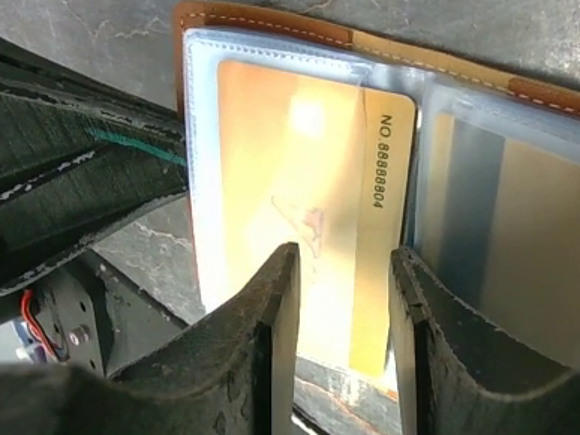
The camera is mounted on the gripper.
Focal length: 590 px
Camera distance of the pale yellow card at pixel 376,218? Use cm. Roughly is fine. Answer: 15 centimeters.
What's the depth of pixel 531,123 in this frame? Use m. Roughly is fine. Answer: 0.11 meters.
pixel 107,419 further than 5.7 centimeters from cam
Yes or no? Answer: No.
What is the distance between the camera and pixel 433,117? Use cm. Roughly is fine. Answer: 13 centimeters.
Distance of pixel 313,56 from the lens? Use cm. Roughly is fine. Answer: 14 centimeters.
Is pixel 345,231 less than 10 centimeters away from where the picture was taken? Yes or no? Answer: No.
